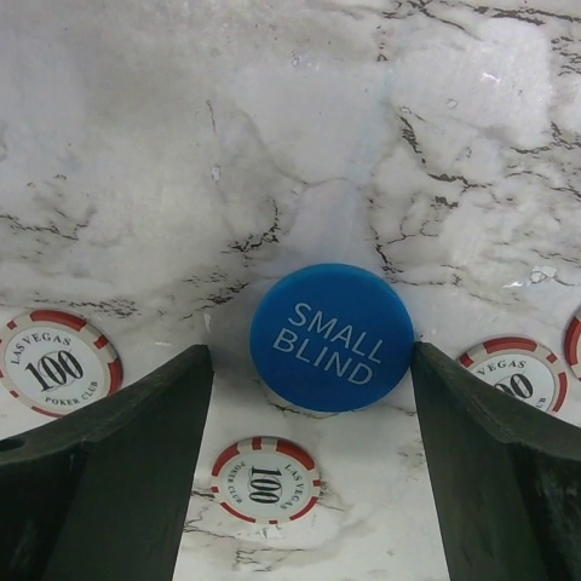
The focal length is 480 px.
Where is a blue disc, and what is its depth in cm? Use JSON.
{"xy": [332, 333], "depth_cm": 14.2}
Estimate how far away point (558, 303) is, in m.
0.14
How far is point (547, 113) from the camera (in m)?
0.12
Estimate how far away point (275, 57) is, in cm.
11.8
